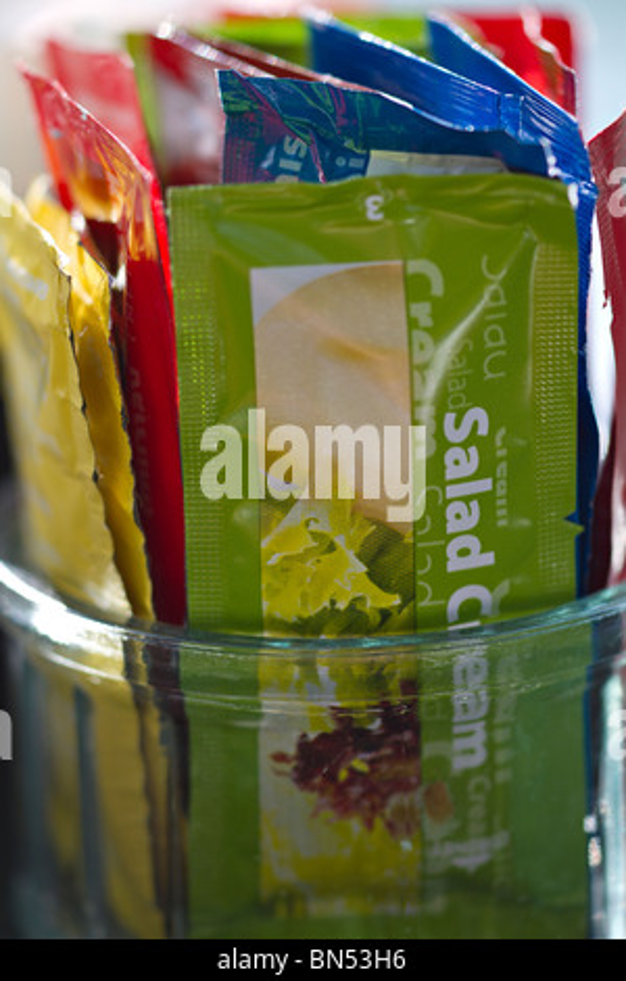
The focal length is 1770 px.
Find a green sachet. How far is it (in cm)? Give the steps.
Location: (345, 564)
Endpoints: (370, 182), (382, 934)
Apparent size = √((382 - 370)² + (934 - 182)²) = 752 px
Real size ≈ 10.1 cm
Depth = focal length · real size / apparent size = 1770 · 10.1 / 752 = 23.8 cm
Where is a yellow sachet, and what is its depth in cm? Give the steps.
Location: (101, 395)
Endpoints: (42, 178), (147, 616)
Apparent size = √((147 - 42)² + (616 - 178)²) = 450 px
Real size ≈ 6.2 cm
Depth = focal length · real size / apparent size = 1770 · 6.2 / 450 = 24.4 cm
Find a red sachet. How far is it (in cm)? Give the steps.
Location: (140, 318)
Endpoints: (57, 84), (182, 618)
Apparent size = √((182 - 57)² + (618 - 84)²) = 548 px
Real size ≈ 7.5 cm
Depth = focal length · real size / apparent size = 1770 · 7.5 / 548 = 24.2 cm
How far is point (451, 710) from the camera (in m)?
0.243
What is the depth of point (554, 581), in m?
0.244
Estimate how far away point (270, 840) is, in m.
0.254
